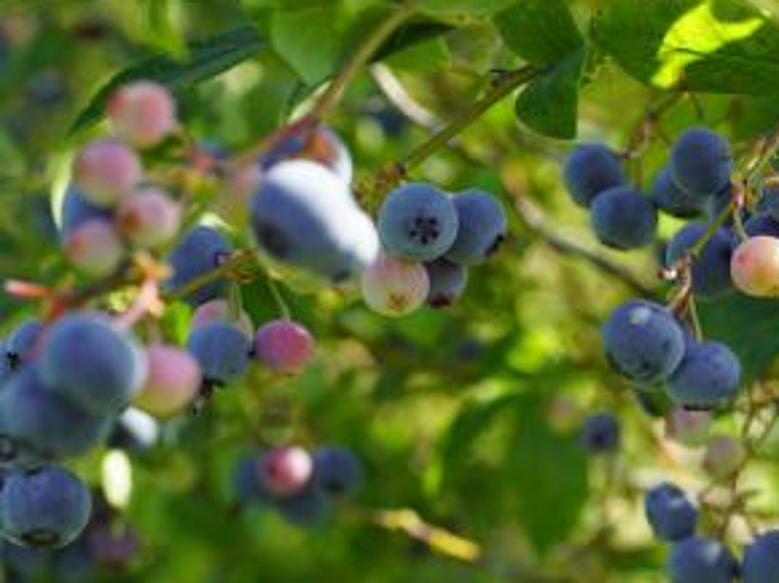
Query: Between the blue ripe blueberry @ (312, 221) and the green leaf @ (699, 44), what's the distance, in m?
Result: 0.101 metres
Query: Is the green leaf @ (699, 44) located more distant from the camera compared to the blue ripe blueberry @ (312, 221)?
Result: Yes
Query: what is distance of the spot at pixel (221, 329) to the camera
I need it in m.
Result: 0.386 metres
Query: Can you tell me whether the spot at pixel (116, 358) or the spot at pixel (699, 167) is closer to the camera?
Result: The spot at pixel (116, 358)
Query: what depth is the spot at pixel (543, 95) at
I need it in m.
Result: 0.407 metres
